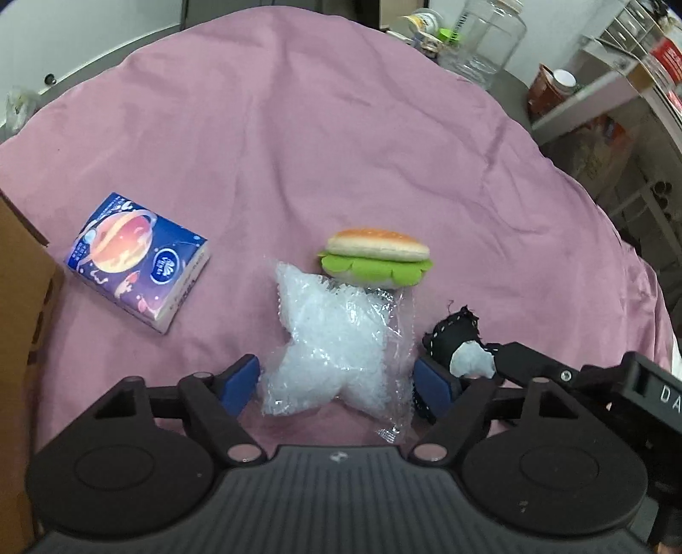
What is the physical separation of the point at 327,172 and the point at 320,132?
0.141ft

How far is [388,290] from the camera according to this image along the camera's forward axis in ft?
0.56

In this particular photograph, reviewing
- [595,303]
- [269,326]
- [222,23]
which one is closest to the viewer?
[269,326]

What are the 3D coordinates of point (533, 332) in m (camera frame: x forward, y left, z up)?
(0.208, -0.151, -0.037)

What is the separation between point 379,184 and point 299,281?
4.38 inches

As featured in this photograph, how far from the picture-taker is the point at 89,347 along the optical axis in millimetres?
128

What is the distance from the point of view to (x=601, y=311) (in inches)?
9.66

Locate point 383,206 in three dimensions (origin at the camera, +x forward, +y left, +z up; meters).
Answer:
(0.214, -0.032, 0.053)

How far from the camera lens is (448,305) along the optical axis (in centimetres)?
19.6

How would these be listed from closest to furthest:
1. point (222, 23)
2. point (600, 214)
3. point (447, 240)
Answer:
point (447, 240)
point (222, 23)
point (600, 214)

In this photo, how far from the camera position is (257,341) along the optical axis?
15.5cm

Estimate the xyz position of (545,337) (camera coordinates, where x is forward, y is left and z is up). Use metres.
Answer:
(0.210, -0.166, -0.043)

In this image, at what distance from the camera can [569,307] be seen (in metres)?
0.23

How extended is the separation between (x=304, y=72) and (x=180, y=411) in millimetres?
296

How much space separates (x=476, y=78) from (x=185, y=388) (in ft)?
2.03

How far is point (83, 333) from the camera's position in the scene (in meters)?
0.13

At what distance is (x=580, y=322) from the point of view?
22.9 centimetres

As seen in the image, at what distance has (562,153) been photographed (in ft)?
2.04

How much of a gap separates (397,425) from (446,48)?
0.62 metres

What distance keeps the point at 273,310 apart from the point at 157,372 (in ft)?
0.23

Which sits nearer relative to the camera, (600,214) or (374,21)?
(600,214)

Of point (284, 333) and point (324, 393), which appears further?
point (284, 333)

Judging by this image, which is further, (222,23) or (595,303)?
(222,23)
